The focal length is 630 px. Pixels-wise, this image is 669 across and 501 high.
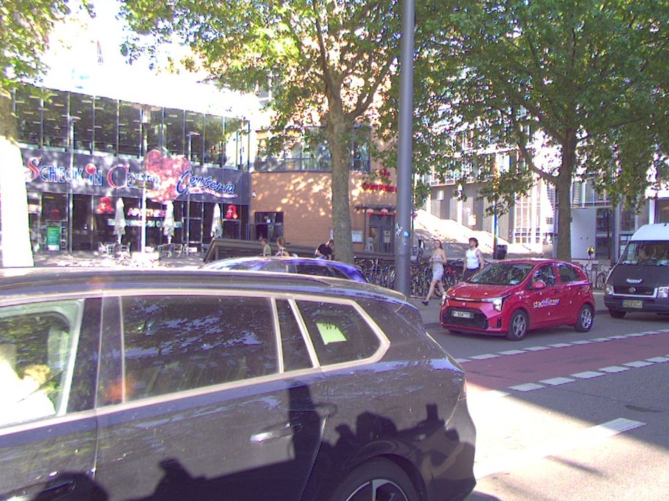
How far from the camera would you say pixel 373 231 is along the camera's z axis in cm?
5066

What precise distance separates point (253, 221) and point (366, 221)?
27.3 ft

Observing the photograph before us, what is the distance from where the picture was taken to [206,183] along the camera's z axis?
44644mm

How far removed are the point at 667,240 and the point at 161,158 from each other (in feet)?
109

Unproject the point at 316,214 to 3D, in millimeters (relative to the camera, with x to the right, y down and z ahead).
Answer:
(-1256, -2468, 45131)

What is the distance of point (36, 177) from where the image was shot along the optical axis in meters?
38.1

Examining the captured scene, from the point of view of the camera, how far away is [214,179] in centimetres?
4497

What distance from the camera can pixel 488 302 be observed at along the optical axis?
1142cm

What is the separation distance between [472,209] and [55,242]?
173 ft

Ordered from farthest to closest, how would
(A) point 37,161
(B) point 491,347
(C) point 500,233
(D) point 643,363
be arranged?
(C) point 500,233
(A) point 37,161
(B) point 491,347
(D) point 643,363

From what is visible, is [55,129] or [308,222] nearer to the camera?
[55,129]

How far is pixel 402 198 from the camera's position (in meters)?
15.0

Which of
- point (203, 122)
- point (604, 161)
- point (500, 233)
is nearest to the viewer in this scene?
point (604, 161)

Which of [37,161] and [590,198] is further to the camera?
[590,198]

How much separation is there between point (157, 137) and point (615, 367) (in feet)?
133

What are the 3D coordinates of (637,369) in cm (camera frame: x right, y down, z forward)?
(408, 154, 847)

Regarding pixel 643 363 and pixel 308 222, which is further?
pixel 308 222

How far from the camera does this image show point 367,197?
45339 millimetres

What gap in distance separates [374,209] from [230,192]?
10.4m

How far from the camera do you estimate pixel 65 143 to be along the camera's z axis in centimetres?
3890

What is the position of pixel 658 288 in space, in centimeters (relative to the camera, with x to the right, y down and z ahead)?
(777, 87, 1510)

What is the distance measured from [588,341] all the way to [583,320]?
6.49 ft

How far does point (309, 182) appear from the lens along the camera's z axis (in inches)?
1779
